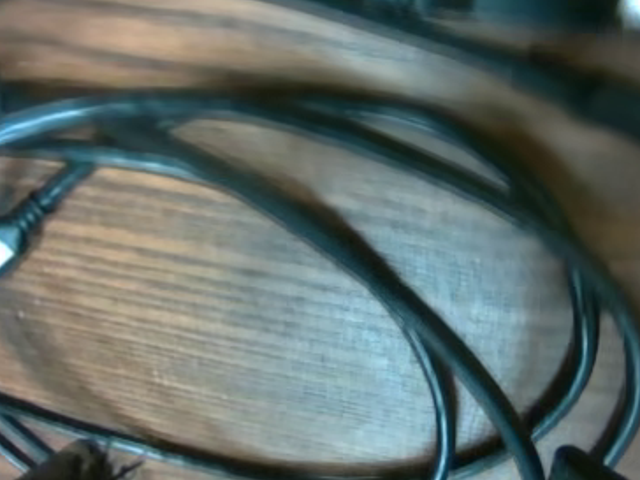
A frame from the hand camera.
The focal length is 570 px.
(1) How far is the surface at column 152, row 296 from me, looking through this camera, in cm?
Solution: Roughly 14.9 cm.
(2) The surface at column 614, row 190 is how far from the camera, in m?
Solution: I'd estimate 0.106 m.
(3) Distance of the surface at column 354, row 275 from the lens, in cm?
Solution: It's about 12.7 cm away.
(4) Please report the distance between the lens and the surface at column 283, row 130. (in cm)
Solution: The surface at column 283, row 130 sits about 11.9 cm away.
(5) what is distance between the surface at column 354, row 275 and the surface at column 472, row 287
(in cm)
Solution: Around 2.6 cm, point to point.
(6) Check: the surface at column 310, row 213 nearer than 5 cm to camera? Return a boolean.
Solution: false
